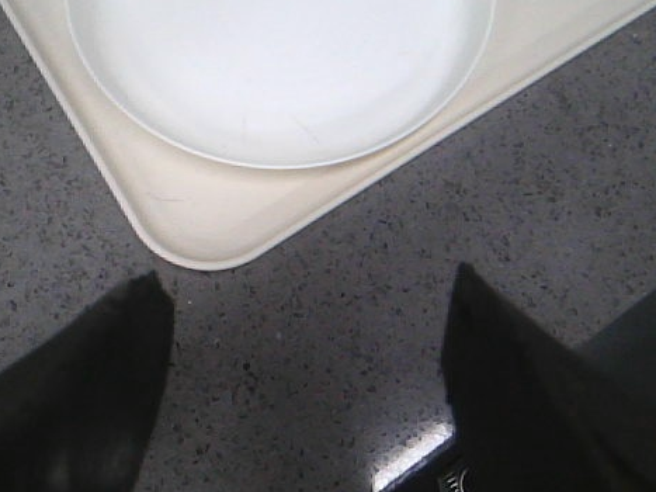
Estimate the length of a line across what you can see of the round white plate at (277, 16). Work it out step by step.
Real size ≈ 18.0 cm
Edge pixels: (69, 16), (490, 16)
Size in the image = 490 - 69 = 421 px
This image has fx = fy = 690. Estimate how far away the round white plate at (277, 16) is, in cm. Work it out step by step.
Depth = focal length * real size / size in the image = 690 * 18.0 / 421 = 29.5 cm
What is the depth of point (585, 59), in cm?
31.0
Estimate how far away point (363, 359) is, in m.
0.26
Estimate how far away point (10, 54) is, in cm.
30.6
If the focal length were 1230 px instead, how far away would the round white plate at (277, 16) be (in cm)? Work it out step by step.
Depth = focal length * real size / size in the image = 1230 * 18.0 / 421 = 52.6 cm
